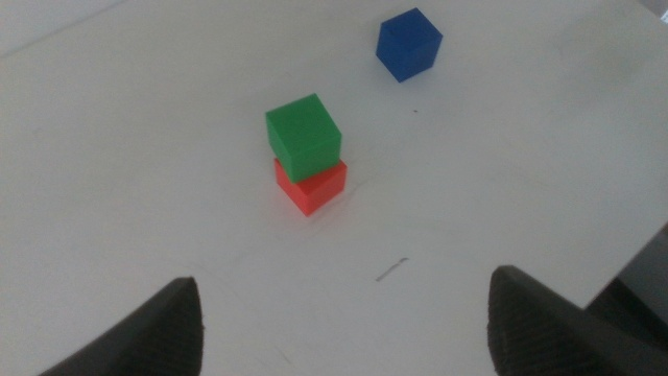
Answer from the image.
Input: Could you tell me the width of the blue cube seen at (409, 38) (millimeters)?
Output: ~68 mm
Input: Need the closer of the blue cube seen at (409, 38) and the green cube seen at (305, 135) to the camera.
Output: The green cube
